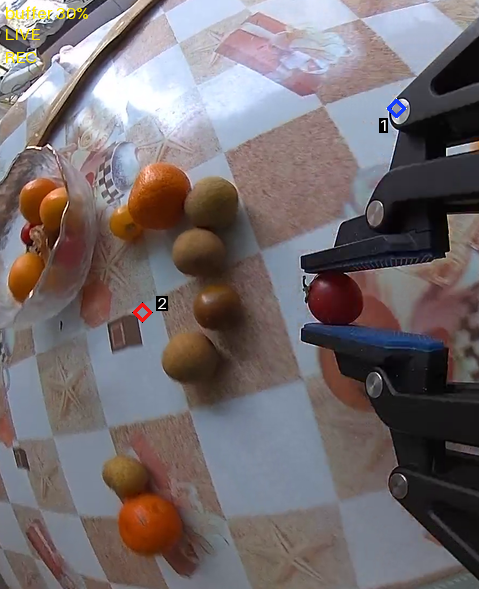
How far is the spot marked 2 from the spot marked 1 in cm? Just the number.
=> 16.5
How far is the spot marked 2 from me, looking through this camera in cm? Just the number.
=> 18.9
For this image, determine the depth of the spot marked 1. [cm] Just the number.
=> 6.7
